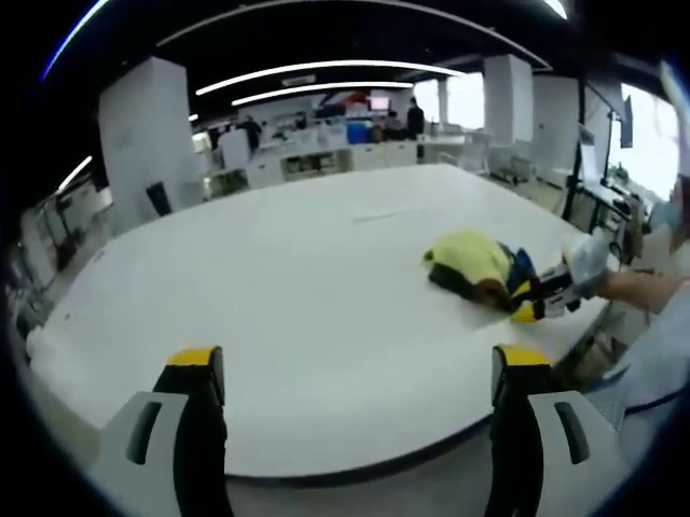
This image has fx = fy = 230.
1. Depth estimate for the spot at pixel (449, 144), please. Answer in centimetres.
263.7cm
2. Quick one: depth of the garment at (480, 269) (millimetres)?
343mm
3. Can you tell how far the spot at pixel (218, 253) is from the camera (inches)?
22.2in
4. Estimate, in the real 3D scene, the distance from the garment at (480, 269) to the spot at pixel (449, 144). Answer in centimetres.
292.0cm
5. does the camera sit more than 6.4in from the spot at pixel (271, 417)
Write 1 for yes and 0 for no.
1
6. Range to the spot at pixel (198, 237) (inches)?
26.3in
